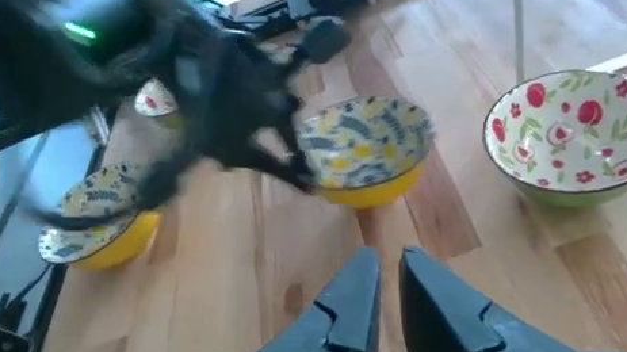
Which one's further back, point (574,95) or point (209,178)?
point (209,178)

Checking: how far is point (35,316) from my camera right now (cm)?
44 cm

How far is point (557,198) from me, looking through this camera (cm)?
28 cm

